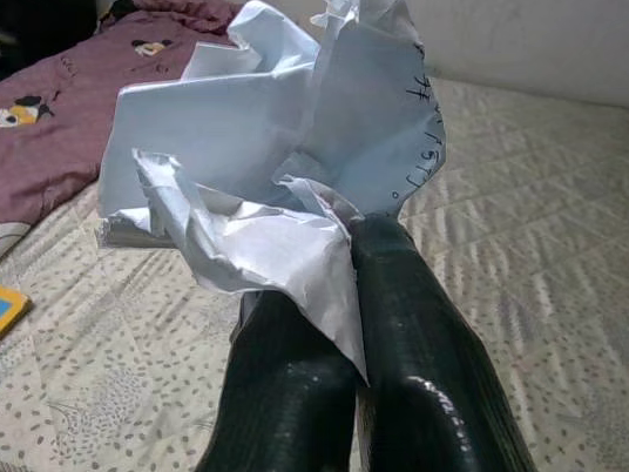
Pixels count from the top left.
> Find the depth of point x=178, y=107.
100 mm
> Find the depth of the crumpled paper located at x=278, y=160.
105 mm
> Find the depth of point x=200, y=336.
569 mm
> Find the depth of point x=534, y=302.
682 mm
